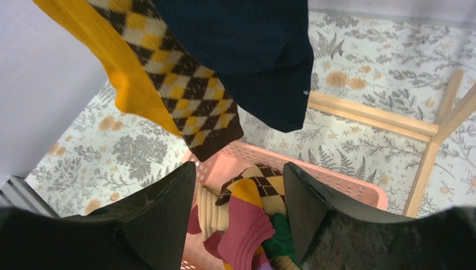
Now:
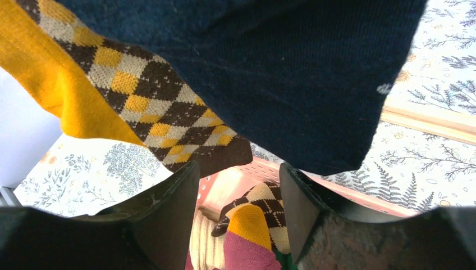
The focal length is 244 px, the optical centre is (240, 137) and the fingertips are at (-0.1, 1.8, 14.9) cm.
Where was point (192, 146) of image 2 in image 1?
[207, 131]
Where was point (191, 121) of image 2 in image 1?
[209, 111]
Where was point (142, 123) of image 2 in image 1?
[182, 118]
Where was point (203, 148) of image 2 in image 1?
[213, 132]
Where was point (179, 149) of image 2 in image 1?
[200, 134]
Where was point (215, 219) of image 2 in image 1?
[217, 194]
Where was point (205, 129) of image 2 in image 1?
[215, 117]
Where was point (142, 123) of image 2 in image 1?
[182, 118]
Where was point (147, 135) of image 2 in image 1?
[184, 126]
